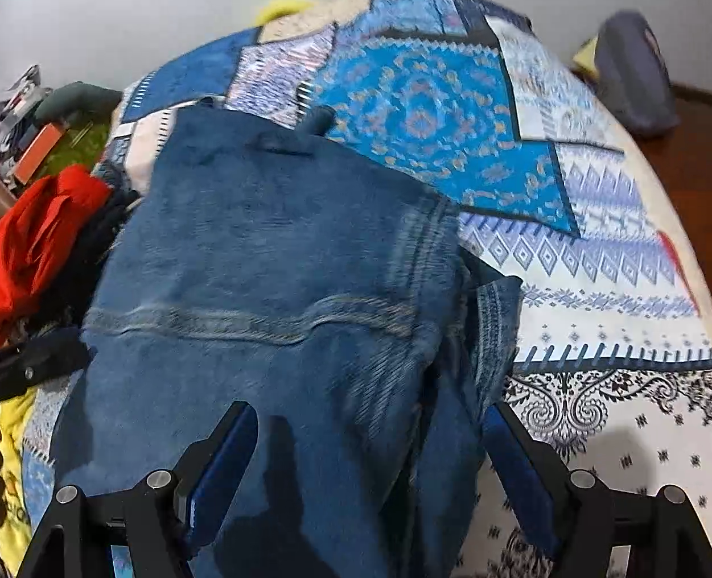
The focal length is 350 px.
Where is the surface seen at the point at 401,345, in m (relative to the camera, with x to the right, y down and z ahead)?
(0.016, 0.020, 0.121)

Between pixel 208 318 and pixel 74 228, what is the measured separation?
0.310m

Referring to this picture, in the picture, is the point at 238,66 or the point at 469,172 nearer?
the point at 469,172

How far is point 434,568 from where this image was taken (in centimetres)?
10.1

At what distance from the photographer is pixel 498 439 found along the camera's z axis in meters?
0.092

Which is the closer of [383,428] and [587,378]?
[383,428]

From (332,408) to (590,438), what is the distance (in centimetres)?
13.5

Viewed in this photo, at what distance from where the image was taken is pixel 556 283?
19.7 centimetres

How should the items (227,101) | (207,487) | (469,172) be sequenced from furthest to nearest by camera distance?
(227,101) → (469,172) → (207,487)

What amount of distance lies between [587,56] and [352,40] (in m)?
1.011

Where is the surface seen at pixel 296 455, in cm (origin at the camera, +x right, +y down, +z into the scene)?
(-2.0, 5.4, 10.4)

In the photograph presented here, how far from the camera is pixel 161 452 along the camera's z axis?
4.87 inches

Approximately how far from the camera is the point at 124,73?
1.066 metres

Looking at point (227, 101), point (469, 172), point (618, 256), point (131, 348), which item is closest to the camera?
point (131, 348)

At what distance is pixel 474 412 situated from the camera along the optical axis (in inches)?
5.58

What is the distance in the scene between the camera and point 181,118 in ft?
0.663

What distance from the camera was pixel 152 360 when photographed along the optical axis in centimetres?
14.8

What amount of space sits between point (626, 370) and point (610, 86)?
1165 millimetres

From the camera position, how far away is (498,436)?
93 mm

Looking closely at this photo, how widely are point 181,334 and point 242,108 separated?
1.331 ft

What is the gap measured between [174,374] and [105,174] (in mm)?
461

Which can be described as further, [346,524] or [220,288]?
[220,288]

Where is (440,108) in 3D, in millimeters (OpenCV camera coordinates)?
(83, -182, 311)
